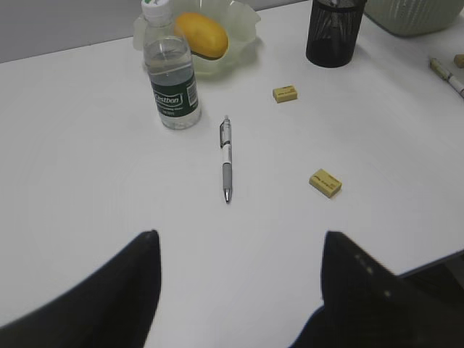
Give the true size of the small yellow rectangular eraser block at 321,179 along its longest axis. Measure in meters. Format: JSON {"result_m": 0.03}
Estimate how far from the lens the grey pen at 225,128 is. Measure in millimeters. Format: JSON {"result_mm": 492}
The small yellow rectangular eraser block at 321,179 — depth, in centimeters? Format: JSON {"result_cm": 43}
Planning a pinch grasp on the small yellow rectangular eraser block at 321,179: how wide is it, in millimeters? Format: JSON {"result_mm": 22}
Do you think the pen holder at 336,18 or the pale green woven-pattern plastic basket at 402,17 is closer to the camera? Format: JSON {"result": "pen holder"}
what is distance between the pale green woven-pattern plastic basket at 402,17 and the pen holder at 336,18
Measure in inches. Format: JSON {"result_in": 7}
